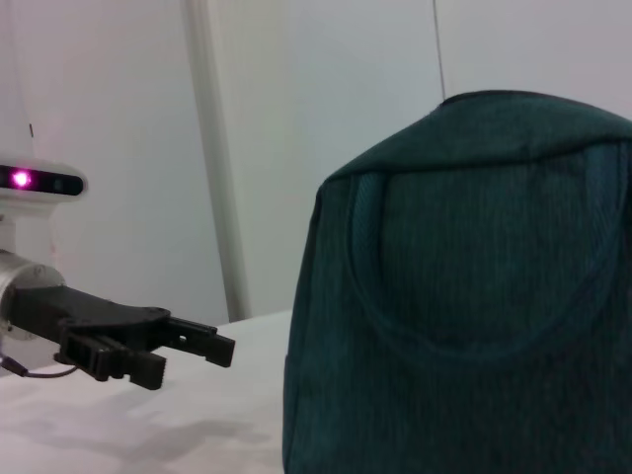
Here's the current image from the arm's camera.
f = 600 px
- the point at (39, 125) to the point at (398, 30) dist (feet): 2.9
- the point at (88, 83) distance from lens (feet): 4.3
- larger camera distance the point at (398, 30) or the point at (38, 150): point at (38, 150)
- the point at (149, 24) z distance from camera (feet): 4.4
